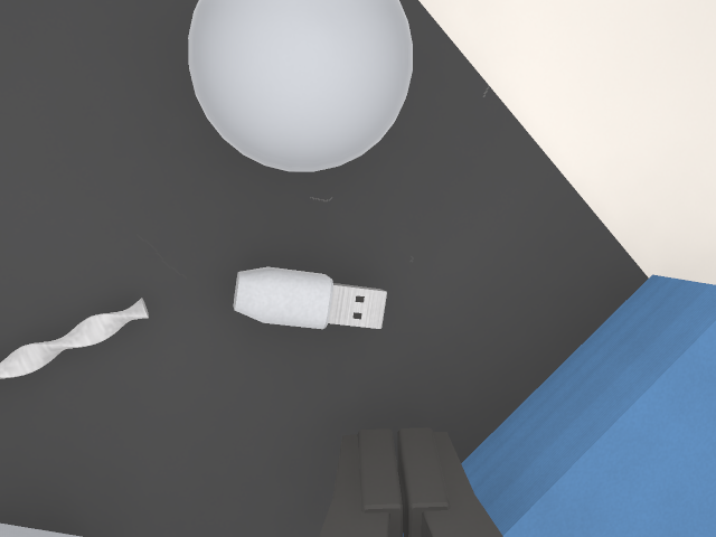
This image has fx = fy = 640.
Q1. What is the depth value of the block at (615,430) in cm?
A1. 12.8 cm

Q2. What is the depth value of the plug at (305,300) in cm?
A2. 12.8 cm

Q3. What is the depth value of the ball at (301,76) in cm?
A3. 9.7 cm

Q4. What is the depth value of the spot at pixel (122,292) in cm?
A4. 13.1 cm

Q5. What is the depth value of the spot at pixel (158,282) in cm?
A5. 13.3 cm

